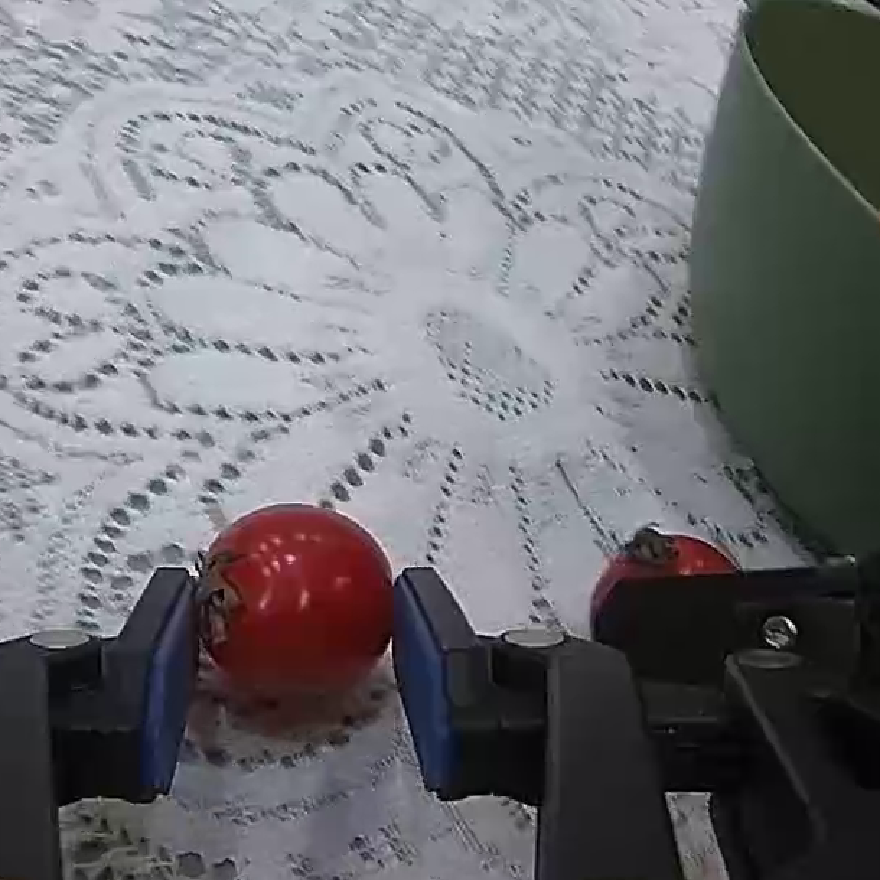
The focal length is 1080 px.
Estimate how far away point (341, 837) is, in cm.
15.4
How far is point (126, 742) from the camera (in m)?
0.100
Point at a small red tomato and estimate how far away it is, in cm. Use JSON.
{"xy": [297, 597], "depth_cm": 14.3}
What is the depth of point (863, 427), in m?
0.191
